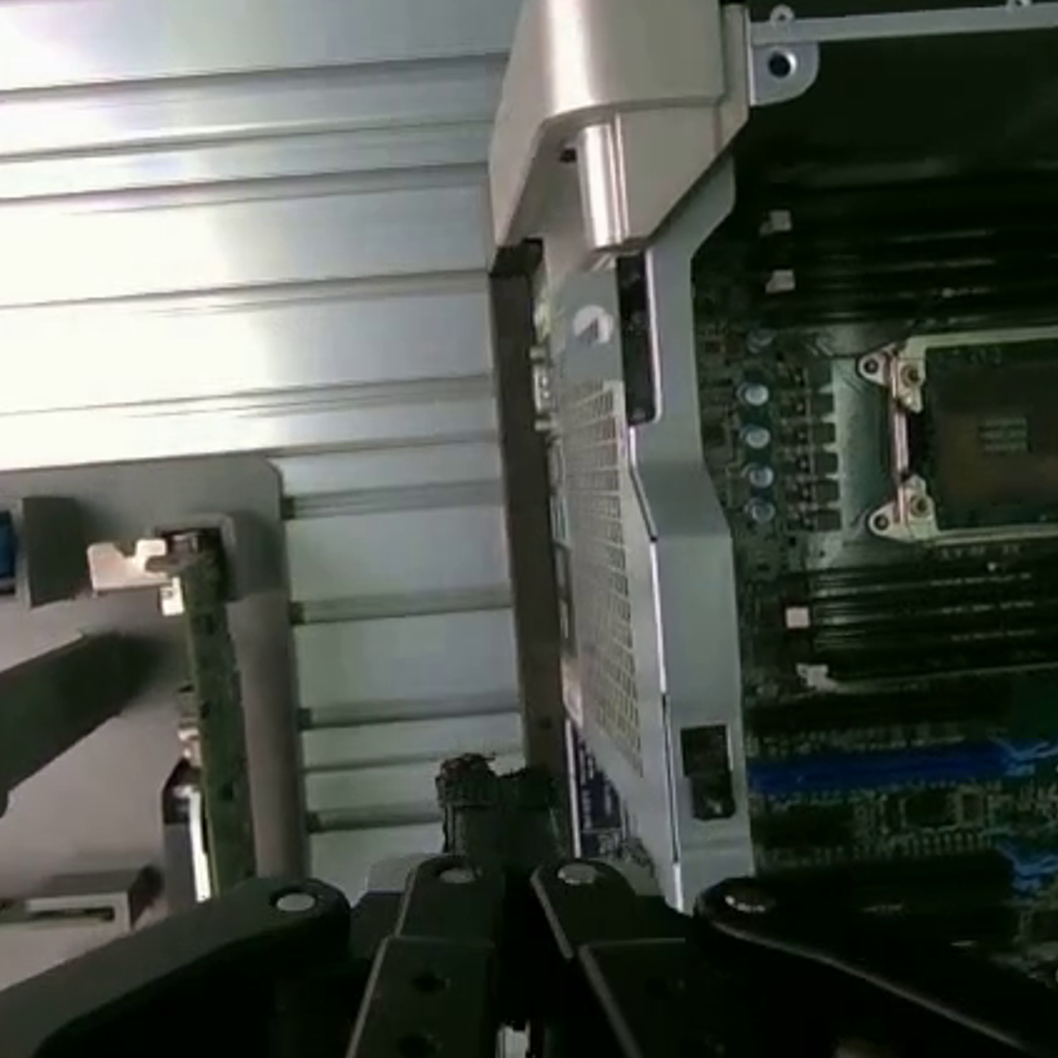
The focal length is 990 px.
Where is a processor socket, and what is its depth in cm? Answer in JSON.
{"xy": [1004, 416], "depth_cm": 35.1}
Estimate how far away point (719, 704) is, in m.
0.20
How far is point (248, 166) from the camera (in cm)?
36.3
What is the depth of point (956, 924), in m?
0.36
